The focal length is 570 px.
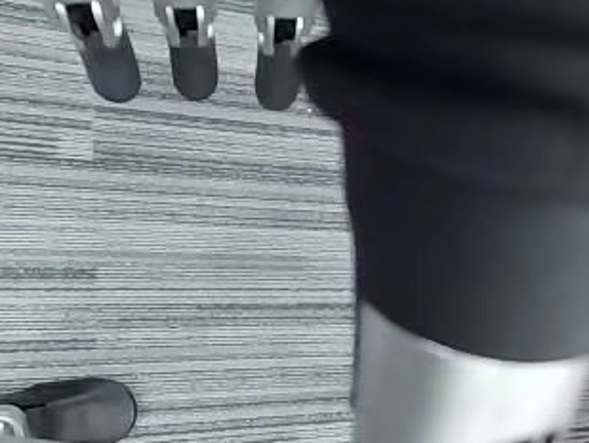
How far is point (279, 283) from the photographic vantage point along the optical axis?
1.948 ft

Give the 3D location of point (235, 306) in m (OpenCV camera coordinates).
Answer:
(-0.060, 0.084, 0.575)

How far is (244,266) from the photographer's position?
0.584m

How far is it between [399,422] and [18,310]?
51.9cm

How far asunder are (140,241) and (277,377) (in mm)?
192

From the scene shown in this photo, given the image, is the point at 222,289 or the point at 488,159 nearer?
the point at 488,159

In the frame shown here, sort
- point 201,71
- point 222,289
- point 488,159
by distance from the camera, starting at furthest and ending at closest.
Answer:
point 222,289, point 201,71, point 488,159

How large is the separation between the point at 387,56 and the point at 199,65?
0.177 meters

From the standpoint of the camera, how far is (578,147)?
0.150 feet

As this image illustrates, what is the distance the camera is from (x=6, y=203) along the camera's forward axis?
1.712 ft

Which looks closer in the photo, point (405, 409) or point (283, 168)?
point (405, 409)

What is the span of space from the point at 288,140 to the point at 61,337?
30.1 centimetres

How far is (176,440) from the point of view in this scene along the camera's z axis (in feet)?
1.763

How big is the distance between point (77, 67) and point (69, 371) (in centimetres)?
29.2

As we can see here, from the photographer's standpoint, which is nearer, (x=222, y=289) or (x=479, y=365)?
(x=479, y=365)

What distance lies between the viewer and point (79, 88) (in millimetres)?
560

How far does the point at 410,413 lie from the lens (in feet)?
0.215

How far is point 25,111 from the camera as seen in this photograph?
0.538 meters

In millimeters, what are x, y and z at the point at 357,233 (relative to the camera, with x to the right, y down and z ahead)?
(7, 1, 63)

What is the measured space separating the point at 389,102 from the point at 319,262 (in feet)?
1.854

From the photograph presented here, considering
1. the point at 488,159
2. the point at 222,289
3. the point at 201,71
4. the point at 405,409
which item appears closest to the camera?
the point at 488,159

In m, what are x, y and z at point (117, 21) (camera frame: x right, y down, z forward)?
(-0.047, -0.053, 0.152)

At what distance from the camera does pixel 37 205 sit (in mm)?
530
